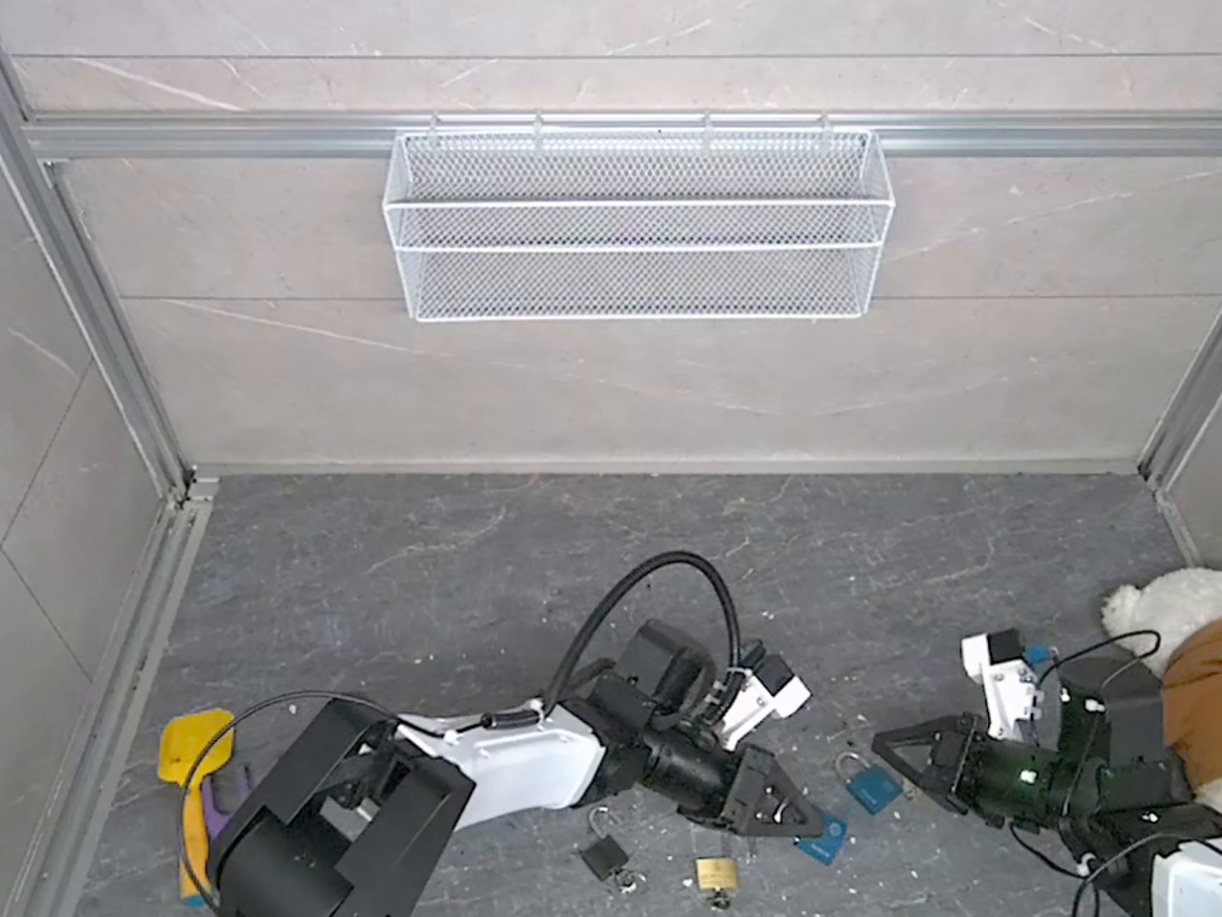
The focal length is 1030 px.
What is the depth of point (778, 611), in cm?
110.8
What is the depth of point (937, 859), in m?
0.93
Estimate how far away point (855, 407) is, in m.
1.21
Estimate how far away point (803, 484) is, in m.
1.23
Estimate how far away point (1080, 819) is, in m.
0.68
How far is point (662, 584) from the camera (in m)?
1.13
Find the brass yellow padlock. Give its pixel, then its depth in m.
(715, 873), 0.911 m
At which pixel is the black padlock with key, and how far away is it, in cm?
(607, 859), 91.7 cm
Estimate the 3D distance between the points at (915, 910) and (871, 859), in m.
0.06
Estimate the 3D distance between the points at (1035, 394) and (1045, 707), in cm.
37.6
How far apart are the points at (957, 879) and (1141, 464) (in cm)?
64.0
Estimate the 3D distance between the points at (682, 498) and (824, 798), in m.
0.40
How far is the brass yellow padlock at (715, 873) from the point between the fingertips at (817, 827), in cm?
11.6
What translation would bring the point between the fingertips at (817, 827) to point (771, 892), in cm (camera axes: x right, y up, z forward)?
-2.9, -7.2, 5.9
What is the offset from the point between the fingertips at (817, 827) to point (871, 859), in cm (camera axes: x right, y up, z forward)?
6.4, -5.0, 8.1
